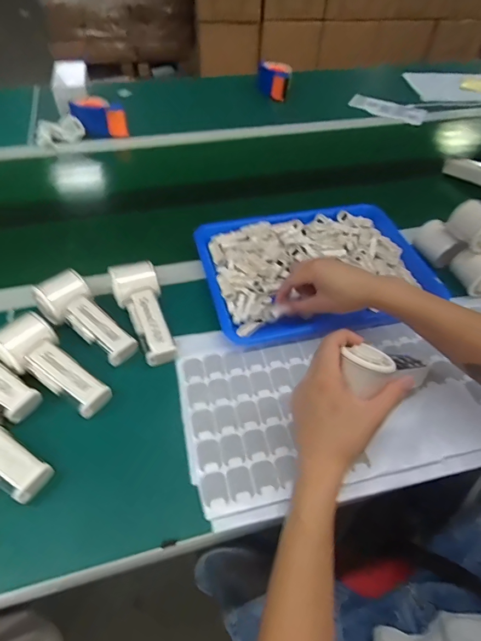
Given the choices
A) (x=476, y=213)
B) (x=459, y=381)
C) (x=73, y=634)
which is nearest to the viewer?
(x=459, y=381)

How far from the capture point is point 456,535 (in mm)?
568

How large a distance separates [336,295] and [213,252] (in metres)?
0.23

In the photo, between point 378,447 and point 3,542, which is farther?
point 378,447

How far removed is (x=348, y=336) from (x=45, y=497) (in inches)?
13.82

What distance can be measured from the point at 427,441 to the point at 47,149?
2.970 feet

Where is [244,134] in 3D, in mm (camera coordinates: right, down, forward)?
(9, -449, 962)

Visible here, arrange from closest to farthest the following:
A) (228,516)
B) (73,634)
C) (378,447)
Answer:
(228,516) < (378,447) < (73,634)

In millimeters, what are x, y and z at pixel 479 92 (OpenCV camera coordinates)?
(756, -722, 1263)

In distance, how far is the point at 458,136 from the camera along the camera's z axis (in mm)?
1327

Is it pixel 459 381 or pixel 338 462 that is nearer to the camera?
pixel 338 462

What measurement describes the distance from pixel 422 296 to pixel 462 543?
1.193 ft

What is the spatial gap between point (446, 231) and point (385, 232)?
0.09 metres

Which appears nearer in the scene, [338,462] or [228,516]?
[338,462]

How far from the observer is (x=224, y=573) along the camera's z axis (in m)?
0.62

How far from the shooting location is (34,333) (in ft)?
1.55

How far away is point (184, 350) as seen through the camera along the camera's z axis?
52.5cm

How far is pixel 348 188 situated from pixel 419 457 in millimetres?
621

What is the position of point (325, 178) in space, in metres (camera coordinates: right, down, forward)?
(0.186, -0.311, 0.871)

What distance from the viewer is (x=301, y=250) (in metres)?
0.61

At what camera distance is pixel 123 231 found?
0.71 meters

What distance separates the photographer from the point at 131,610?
95.1 centimetres

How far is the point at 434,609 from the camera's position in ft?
1.65
